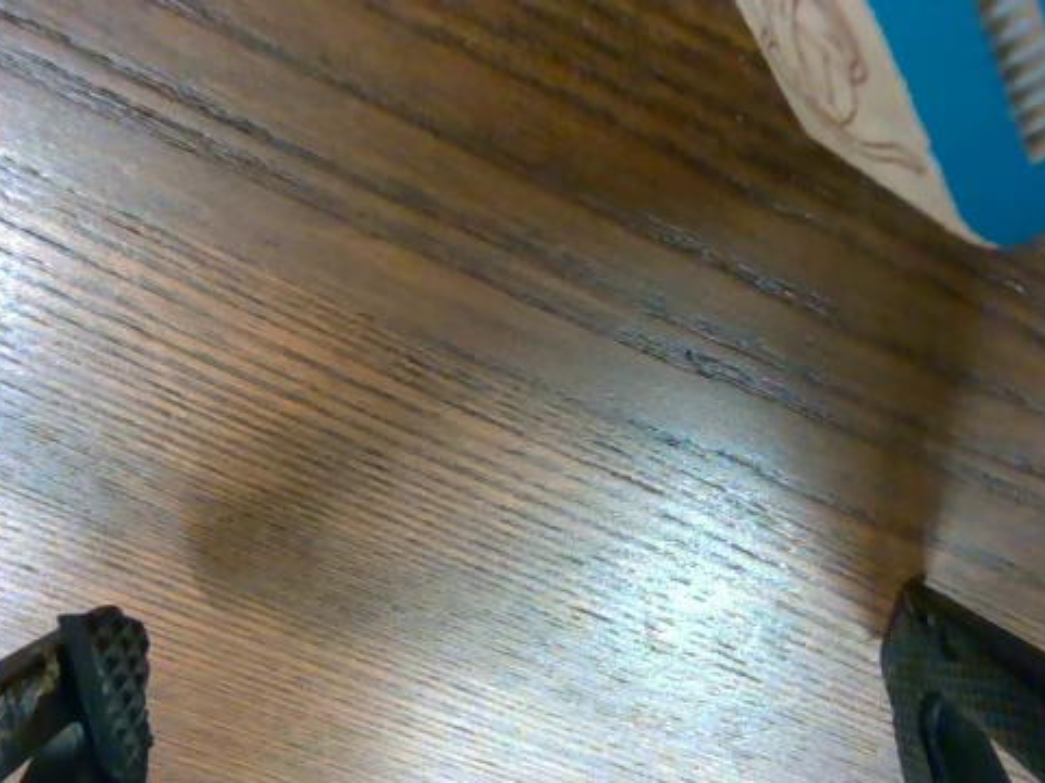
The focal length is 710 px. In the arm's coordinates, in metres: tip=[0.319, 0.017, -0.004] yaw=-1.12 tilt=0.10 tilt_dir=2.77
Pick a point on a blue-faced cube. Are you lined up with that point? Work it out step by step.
Blue-faced cube: pixel (972, 90)
Going straight down, the gripper lands at: (490, 604)
Gap right in the picture: about 0.027 m
Gap up in the picture: about 0.072 m
Picture right, in the arm's axes = (cos(yaw), sin(yaw)) = (cos(-1.12), sin(-1.12)) = (0.436, -0.900)
Picture up, in the arm's axes = (-sin(yaw), cos(yaw)) = (0.900, 0.436)
Move = gap right * picture right + gap up * picture up = 0.027 * (0.436, -0.900) + 0.072 * (0.900, 0.436) = (0.077, 0.007) m
Target = tip + move = (0.319, 0.017) + (0.077, 0.007) = (0.396, 0.024) m
Distance to move = sqrt(0.077^2 + 0.007^2) = 0.077 m
Lined up (within 0.02 m)? 0.077 >= 0.02, so no
